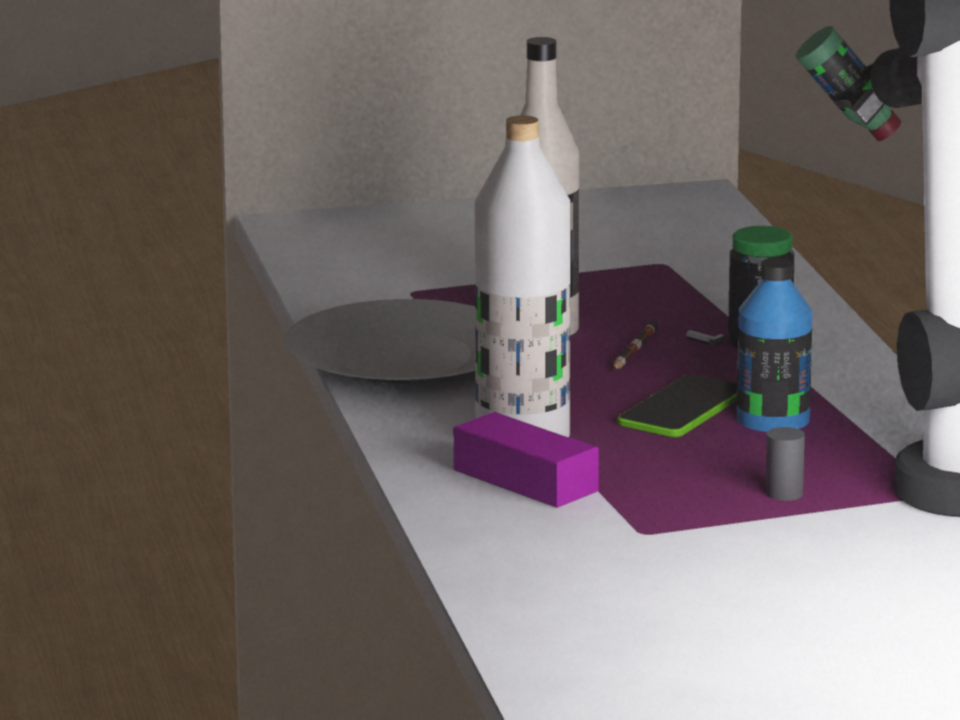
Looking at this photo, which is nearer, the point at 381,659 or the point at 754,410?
the point at 754,410

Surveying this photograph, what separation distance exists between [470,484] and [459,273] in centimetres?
59.3

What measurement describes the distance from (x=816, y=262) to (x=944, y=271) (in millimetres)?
3160

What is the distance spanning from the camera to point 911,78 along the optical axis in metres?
3.43

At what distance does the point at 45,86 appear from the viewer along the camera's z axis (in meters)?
7.43

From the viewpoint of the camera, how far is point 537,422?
3475 mm

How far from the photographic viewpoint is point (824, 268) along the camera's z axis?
6.42 metres

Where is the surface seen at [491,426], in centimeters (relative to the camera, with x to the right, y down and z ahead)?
(1.1, 6.1, 343.1)

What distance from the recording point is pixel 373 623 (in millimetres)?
4373

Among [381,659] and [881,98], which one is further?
[381,659]

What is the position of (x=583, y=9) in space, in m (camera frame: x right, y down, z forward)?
(0.115, -0.390, 4.174)

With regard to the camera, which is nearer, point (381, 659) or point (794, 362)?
point (794, 362)

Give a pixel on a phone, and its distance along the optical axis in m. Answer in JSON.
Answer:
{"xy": [680, 406], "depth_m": 3.577}

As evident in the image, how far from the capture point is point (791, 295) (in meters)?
3.51

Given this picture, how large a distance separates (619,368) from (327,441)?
669 millimetres

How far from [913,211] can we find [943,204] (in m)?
3.45

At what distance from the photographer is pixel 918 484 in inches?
131.57

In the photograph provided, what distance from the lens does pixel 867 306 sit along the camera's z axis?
6240 mm
